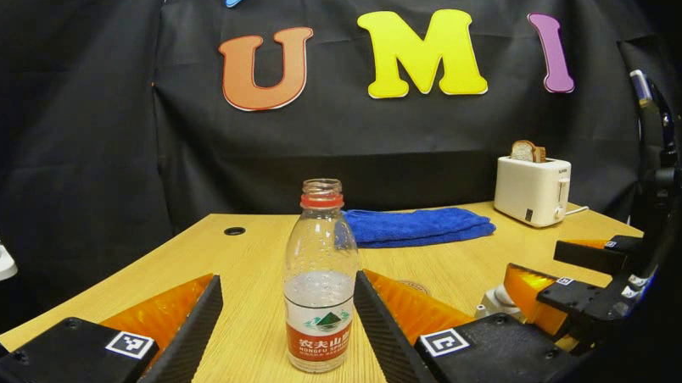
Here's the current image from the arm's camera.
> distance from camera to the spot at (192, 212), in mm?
787 millimeters
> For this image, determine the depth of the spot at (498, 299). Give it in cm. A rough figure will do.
21 centimeters
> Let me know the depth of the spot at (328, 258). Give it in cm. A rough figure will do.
17 centimeters
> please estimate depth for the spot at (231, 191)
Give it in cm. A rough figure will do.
77 centimeters
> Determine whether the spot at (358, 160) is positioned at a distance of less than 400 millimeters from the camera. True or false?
false
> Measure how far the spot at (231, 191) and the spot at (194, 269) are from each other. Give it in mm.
408 millimeters
